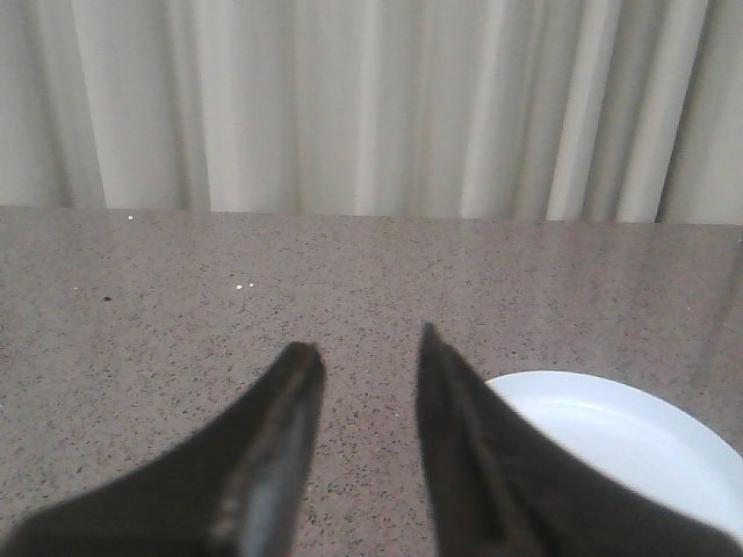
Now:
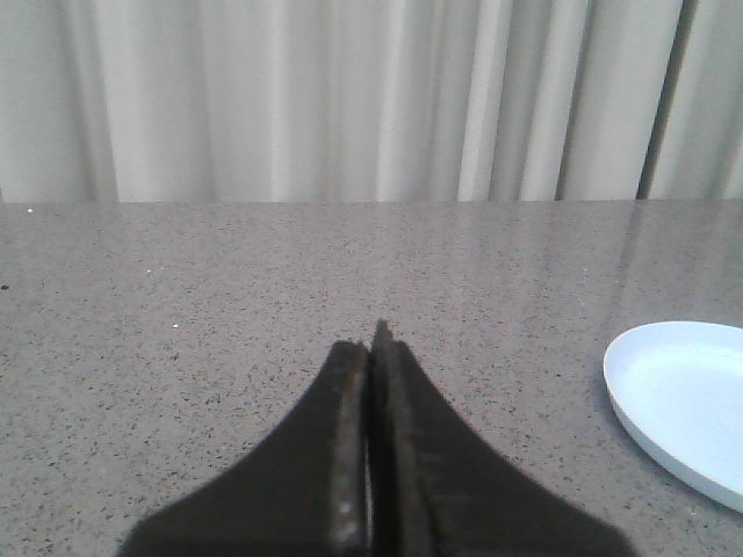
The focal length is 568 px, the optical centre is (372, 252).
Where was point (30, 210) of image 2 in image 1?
[130, 217]
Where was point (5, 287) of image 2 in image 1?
[107, 298]
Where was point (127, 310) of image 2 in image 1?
[218, 329]
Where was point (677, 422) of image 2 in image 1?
out of view
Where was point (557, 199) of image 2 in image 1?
[658, 221]
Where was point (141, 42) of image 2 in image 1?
[237, 58]
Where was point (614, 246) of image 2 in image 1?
[722, 280]
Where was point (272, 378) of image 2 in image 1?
[357, 414]
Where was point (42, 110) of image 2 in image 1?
[144, 123]
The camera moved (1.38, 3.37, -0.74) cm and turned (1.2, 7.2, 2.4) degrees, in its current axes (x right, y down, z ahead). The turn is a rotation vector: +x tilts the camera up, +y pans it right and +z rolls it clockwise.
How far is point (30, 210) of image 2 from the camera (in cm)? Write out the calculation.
In image 1: (130, 217)
Lens distortion: small
Corrected for the turn = (130, 217) rotated by (-1.2, -7.2, -2.4) degrees = (40, 239)
Parallax in y = 239 − 210 = 29 px
Pixels from centre = 239 − 252 = -13 px
Depth = (focal length × move down − pixels from centre × move ahead) ÷ parallax = (568 × 3.37 − (-13) × (-0.74)) ÷ 29 = (1914.16 − 9.62) ÷ 29 = 1904.54 ÷ 29 = 65.7 cm
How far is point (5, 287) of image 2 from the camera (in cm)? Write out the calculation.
In image 1: (107, 298)
Lens distortion: small
Corrected for the turn = (107, 298) rotated by (-1.2, -7.2, -2.4) degrees = (16, 327)
Parallax in y = 327 − 287 = 40 px
Pixels from centre = 327 − 252 = 75 px
Depth = (focal length × move down − pixels from centre × move ahead) ÷ parallax = (568 × 3.37 − 75 × (-0.74)) ÷ 40 = (1914.16 − (-55.5)) ÷ 40 = 1969.66 ÷ 40 = 49.2 cm
